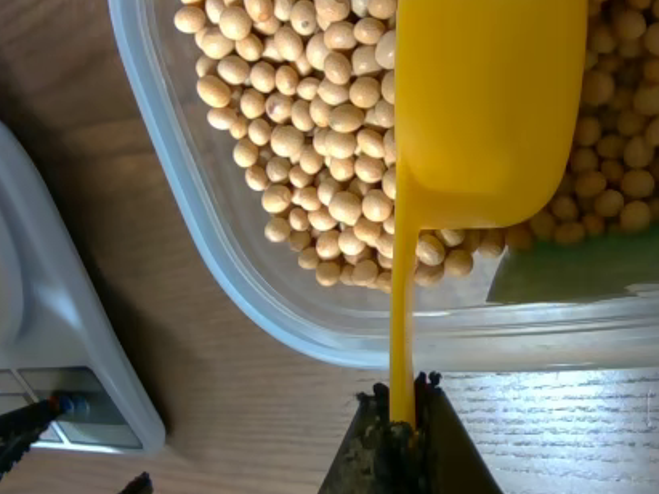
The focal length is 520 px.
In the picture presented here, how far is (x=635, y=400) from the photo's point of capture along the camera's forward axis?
0.533ft

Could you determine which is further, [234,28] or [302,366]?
[302,366]

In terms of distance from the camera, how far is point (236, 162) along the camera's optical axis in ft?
0.412

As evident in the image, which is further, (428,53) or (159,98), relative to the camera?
(159,98)

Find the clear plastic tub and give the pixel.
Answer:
(260,275)

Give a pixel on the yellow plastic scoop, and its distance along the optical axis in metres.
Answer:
(489, 89), 0.075 metres

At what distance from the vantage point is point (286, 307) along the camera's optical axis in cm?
12.3

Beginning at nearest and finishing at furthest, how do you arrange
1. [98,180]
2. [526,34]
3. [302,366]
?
[526,34] < [302,366] < [98,180]

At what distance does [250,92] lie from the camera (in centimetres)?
11.9

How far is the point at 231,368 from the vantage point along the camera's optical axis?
0.253 metres

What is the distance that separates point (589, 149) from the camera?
108 millimetres

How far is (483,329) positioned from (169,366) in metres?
0.210

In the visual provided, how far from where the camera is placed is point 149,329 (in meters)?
0.273

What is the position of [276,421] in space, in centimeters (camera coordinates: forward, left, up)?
(25.1, 2.4, -8.3)

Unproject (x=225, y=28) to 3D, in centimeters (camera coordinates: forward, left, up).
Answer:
(11.2, 2.2, 4.6)

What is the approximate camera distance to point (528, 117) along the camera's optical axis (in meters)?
0.077

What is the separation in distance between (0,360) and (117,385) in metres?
0.086

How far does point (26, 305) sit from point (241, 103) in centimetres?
20.8

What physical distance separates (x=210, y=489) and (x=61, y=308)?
12.8cm
